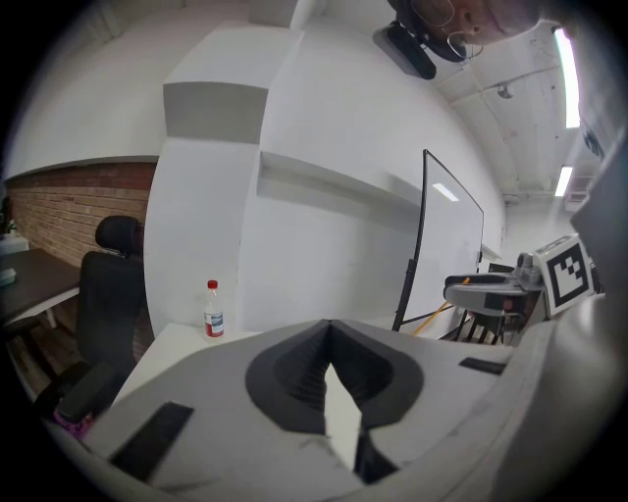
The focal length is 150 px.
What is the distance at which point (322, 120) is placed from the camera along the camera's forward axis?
609 millimetres

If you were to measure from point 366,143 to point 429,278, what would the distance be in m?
0.807

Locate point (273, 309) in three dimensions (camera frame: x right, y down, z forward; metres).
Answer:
(-0.254, 0.338, 0.754)

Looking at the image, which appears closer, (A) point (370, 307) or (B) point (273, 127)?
(B) point (273, 127)

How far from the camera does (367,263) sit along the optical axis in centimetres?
95.7

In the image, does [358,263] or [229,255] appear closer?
[229,255]

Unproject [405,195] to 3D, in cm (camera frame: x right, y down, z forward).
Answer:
(55.2, -33.6, 84.4)

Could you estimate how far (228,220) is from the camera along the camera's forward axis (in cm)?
48.5

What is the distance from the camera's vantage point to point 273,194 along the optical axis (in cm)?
70.8

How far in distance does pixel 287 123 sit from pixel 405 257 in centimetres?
119.6

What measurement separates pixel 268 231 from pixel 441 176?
98.3 cm

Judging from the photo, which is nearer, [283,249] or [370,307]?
[283,249]

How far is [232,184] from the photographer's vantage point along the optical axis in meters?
0.477

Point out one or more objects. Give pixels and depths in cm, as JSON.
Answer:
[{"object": "small bottle", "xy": [214, 309], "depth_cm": 43.2}]

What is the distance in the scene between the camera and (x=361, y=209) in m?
0.909

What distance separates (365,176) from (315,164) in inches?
11.08

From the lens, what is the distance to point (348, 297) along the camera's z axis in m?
0.928

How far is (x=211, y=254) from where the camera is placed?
0.470 metres
